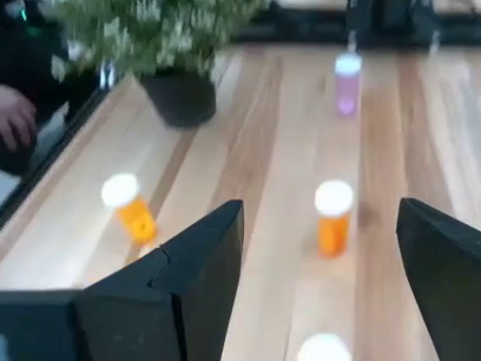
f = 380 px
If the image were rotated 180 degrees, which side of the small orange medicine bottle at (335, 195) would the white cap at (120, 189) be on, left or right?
Right

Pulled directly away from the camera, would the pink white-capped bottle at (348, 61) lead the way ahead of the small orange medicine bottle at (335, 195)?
Yes

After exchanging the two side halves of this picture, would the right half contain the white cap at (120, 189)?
Yes

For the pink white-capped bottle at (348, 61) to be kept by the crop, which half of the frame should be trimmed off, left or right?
Left

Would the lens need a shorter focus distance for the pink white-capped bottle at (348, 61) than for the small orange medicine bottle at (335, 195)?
No

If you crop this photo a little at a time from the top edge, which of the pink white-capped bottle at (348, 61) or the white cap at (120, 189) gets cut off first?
The pink white-capped bottle

